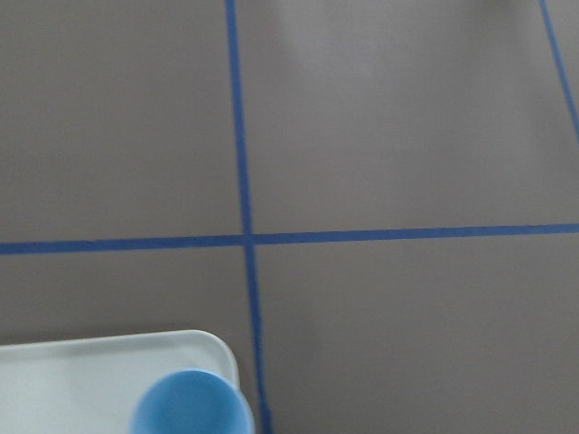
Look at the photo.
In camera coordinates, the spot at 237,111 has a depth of 17 inches.
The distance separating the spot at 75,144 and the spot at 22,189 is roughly 2 inches.
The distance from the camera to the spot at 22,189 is 14 inches.
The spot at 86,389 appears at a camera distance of 13 inches.
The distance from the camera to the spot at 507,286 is 17 inches.
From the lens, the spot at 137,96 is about 16 inches away.
